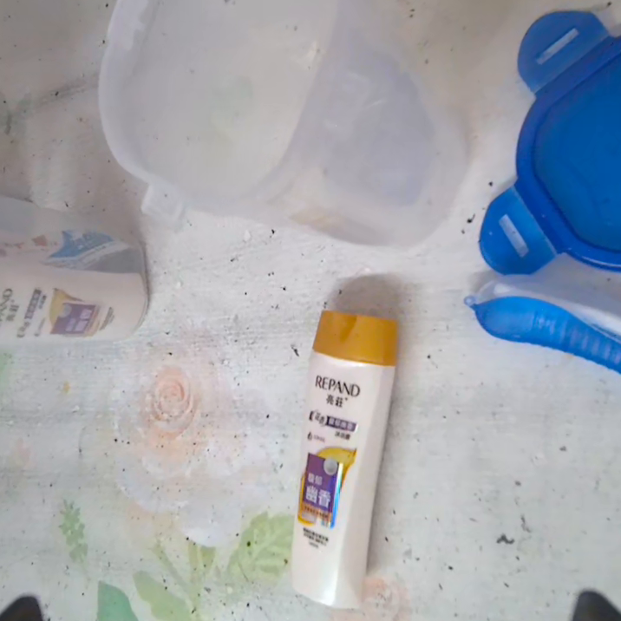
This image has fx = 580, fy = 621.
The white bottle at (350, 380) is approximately 0.035 m in width.
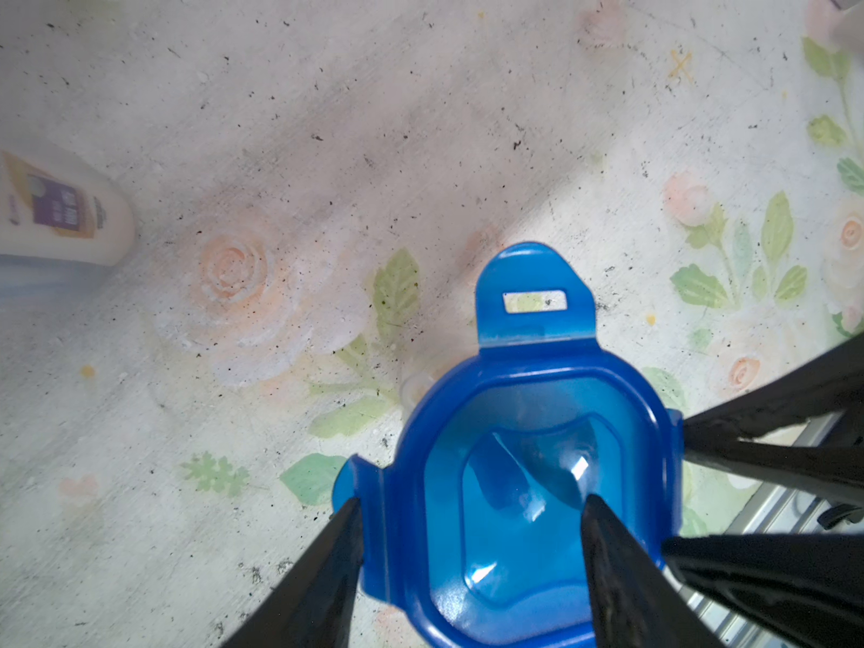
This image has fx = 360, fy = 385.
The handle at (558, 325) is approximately 0.031 m in width.
